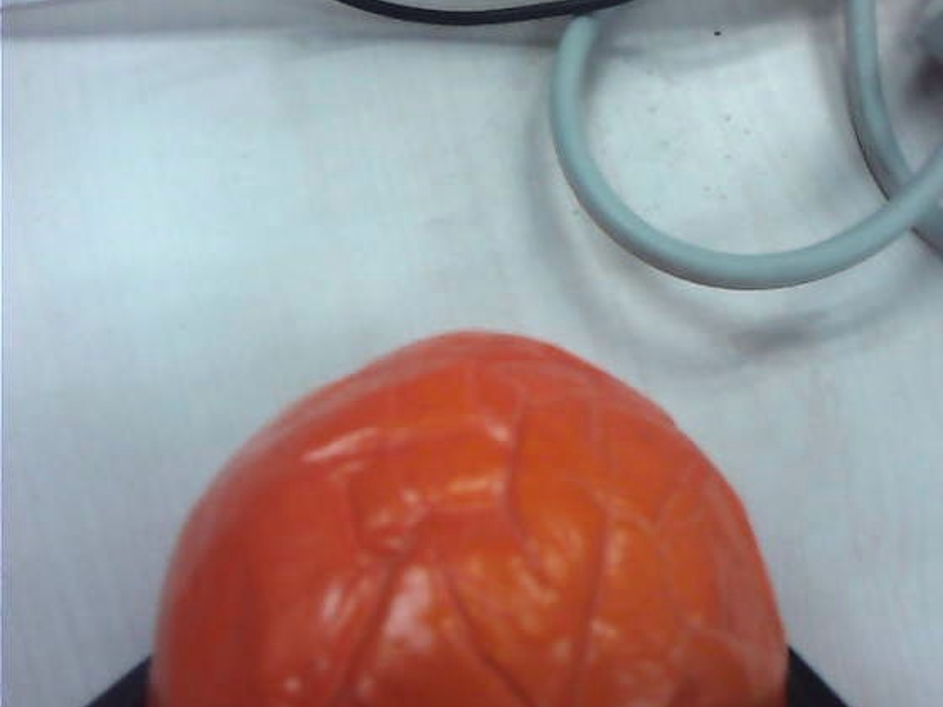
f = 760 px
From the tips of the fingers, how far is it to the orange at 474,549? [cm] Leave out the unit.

2.8

